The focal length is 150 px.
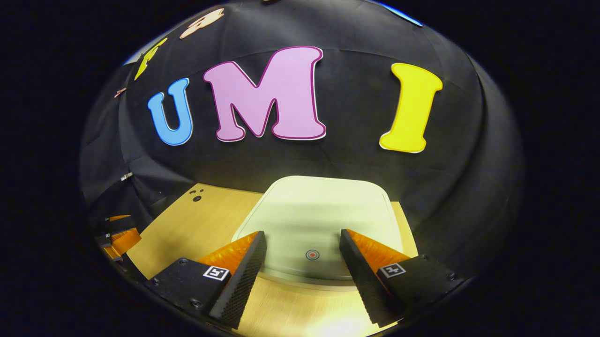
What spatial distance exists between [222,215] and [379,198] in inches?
23.42

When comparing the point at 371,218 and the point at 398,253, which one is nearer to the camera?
the point at 398,253

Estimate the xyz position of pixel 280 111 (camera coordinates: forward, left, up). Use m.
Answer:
(0.354, 0.052, 0.181)

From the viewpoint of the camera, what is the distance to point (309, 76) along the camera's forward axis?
28.0 cm

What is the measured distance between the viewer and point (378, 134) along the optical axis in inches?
13.80

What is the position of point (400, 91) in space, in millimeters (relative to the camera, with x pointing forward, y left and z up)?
(250, -245, 230)

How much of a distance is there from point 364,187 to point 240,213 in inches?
20.18

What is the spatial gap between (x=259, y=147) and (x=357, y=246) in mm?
423

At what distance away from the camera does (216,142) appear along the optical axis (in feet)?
1.514

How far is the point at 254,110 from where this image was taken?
1.179 feet

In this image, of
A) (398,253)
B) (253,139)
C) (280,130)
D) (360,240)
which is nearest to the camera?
(398,253)

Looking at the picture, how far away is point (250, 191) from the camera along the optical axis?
0.696 meters

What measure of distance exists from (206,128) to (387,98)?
55.4cm

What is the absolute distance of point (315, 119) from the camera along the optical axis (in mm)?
356

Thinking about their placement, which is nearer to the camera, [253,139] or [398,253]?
[398,253]

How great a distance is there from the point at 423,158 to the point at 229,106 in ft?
2.039

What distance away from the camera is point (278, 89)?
1.026 feet

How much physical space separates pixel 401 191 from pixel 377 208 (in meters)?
0.403

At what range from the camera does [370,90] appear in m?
0.276

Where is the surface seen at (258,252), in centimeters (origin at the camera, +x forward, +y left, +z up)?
(11.3, 3.7, -7.9)

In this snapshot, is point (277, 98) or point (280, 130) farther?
point (280, 130)

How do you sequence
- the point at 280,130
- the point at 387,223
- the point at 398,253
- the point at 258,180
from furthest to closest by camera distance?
the point at 258,180 > the point at 280,130 > the point at 387,223 > the point at 398,253

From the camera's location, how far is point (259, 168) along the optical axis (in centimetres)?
53.6
